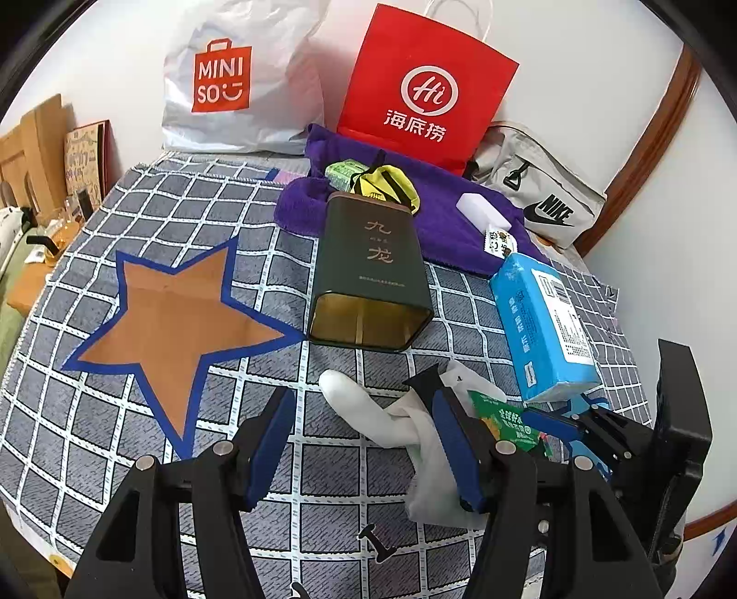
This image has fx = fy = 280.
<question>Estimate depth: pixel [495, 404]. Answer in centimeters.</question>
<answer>18.9 cm.</answer>
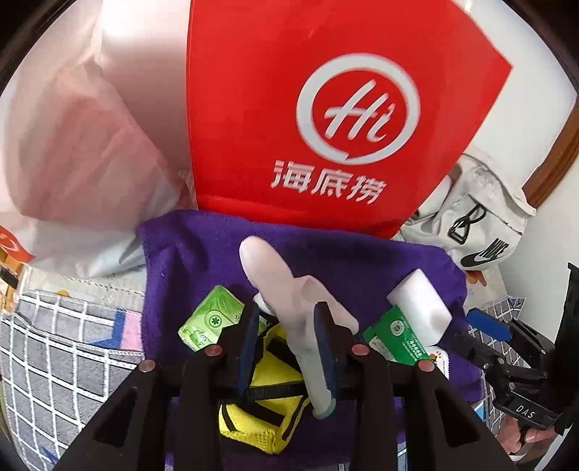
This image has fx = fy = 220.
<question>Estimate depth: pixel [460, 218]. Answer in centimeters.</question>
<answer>22.1 cm.</answer>
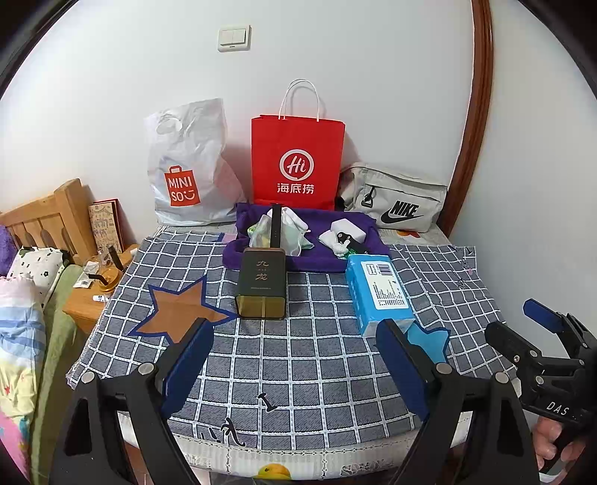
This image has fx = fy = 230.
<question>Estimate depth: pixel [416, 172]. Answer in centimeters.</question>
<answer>67.7 cm.</answer>
